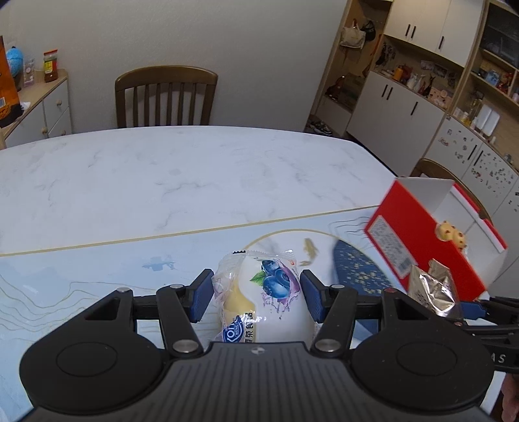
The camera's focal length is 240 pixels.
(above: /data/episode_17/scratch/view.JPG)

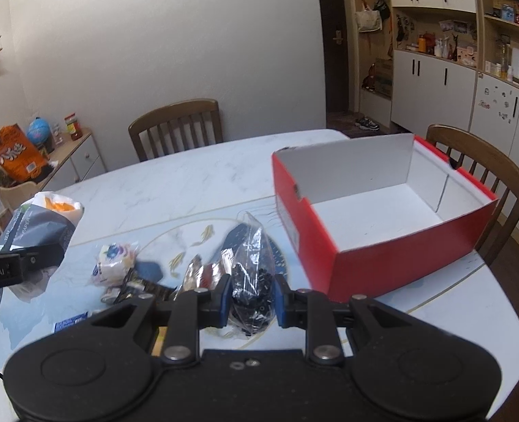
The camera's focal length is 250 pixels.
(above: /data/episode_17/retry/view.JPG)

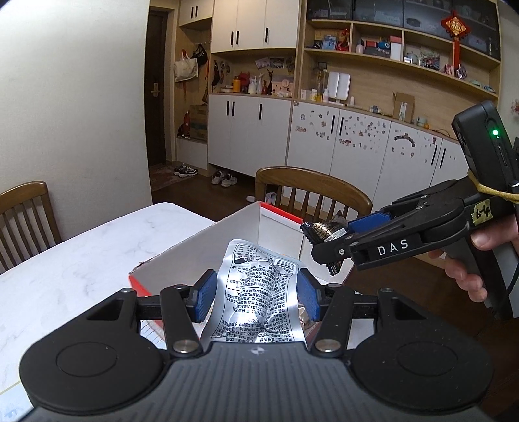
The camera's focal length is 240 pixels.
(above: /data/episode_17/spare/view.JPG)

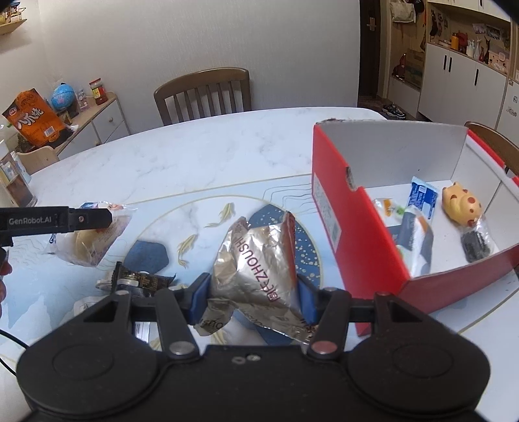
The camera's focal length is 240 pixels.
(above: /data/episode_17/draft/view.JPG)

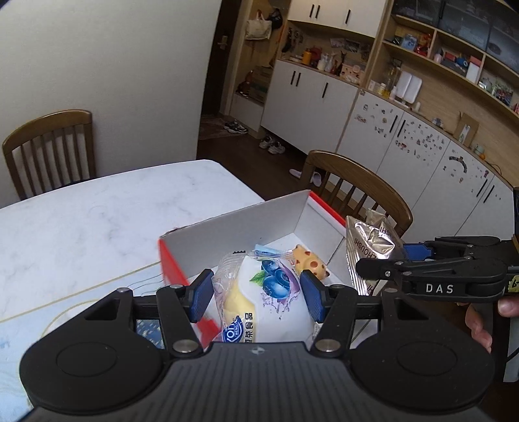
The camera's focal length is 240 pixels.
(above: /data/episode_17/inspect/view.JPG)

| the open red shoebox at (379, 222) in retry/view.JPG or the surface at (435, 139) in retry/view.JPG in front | The open red shoebox at (379, 222) in retry/view.JPG. |
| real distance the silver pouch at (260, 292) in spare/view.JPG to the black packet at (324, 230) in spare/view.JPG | 4 inches. |
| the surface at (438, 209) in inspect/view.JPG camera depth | 56 inches. |
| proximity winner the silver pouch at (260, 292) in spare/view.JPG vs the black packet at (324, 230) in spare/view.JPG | The silver pouch. |
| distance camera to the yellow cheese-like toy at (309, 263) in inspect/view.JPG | 15 inches. |
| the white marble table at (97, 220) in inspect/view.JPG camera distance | 16 inches. |
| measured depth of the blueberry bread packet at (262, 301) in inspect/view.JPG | 5 inches. |
